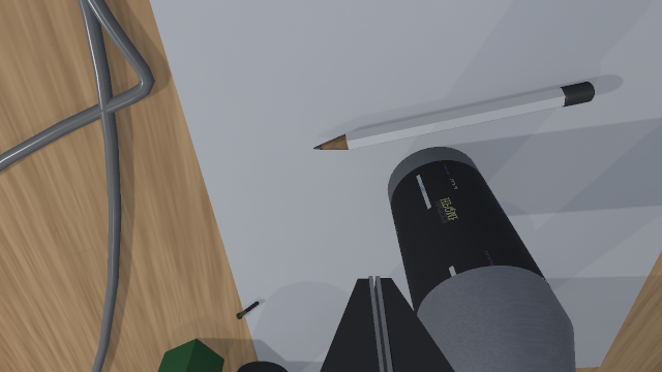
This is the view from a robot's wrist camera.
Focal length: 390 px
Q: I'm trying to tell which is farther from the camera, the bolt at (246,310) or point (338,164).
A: The bolt at (246,310), I'd say.
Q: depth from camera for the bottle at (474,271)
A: Estimated at 14.1 cm.
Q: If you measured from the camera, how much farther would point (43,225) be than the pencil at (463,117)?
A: It's 4.9 cm farther away.
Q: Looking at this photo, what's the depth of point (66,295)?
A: 28.1 cm or so.
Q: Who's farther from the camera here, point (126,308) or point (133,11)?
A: My answer is point (126,308).
